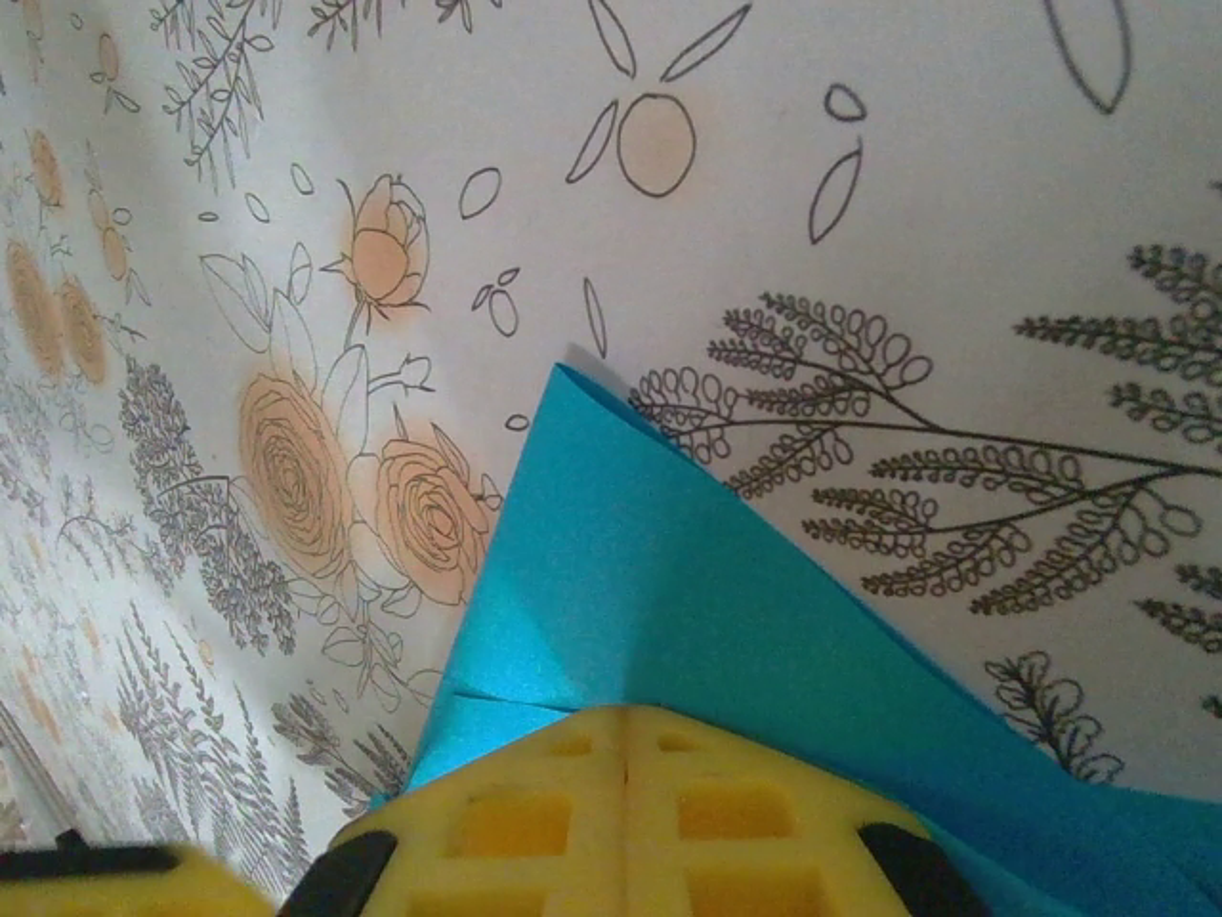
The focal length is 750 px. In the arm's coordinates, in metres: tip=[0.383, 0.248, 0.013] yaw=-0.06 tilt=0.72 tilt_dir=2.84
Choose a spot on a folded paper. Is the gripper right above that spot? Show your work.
Folded paper: at (669, 574)
Where the gripper would land: (632, 736)
Gap right in the image: about 0.008 m
Gap up in the image: about 0.024 m
Image right, in the arm's axes = (cos(yaw), sin(yaw)) = (cos(-0.06), sin(-0.06)) = (0.998, -0.060)
Image up, in the arm's axes = (-sin(yaw), cos(yaw)) = (0.060, 0.998)
Move = gap right * image right + gap up * image up = 0.008 * (0.998, -0.060) + 0.024 * (0.060, 0.998) = (0.009, 0.023) m
New position = tip + move = (0.383, 0.248) + (0.009, 0.023) = (0.392, 0.271) m
Distance to move = sqrt(0.009^2 + 0.023^2) = 0.025 m
Lined up (within 0.02 m)? 0.025 >= 0.02, so no
